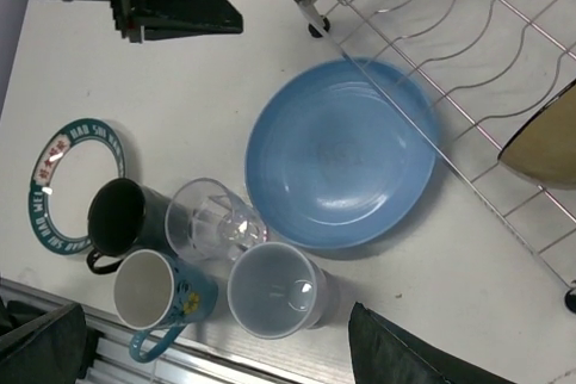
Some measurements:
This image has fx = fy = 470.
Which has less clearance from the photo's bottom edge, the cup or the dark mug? the cup
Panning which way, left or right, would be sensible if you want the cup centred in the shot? left
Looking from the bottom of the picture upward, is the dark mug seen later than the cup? yes
